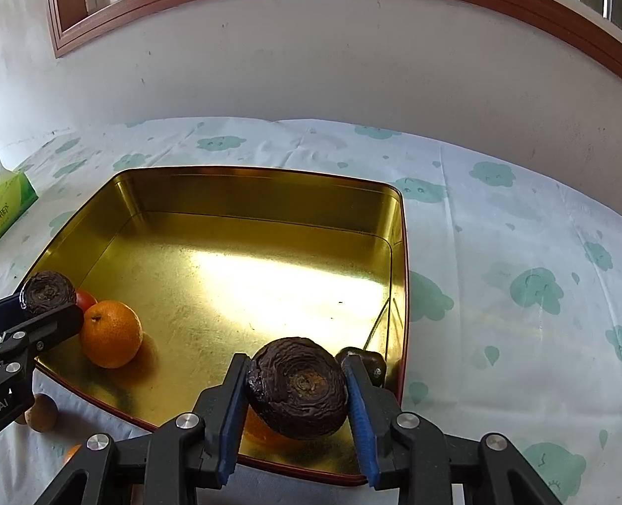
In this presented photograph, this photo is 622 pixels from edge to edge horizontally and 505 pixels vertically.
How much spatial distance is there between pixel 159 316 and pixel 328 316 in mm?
111

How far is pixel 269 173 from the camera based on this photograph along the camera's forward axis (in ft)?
0.699

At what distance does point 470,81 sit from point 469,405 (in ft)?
1.544

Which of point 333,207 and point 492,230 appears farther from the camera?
point 492,230

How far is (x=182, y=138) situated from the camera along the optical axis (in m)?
0.389

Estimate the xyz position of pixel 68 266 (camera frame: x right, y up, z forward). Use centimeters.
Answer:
(-18.7, -0.5, 18.3)

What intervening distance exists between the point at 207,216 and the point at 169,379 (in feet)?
0.477

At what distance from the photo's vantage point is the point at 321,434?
90 mm

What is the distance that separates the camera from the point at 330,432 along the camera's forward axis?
91mm

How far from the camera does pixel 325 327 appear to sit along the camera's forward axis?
179 mm

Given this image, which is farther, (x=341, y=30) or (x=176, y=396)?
(x=341, y=30)

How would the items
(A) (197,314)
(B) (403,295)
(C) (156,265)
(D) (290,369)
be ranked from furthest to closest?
(C) (156,265), (A) (197,314), (B) (403,295), (D) (290,369)

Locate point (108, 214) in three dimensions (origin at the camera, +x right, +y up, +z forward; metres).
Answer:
(-0.175, 0.037, 0.223)

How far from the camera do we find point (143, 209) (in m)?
0.256

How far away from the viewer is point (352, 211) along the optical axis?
0.220 metres

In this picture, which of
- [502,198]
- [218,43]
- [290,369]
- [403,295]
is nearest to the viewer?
[290,369]

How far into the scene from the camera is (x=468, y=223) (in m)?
0.254

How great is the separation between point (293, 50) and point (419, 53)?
207 mm

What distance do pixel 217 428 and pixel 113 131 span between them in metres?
0.584

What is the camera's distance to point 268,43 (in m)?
0.442

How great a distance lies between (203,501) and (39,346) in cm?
11.3

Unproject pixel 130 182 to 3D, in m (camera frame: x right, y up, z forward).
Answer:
(-0.159, 0.066, 0.234)
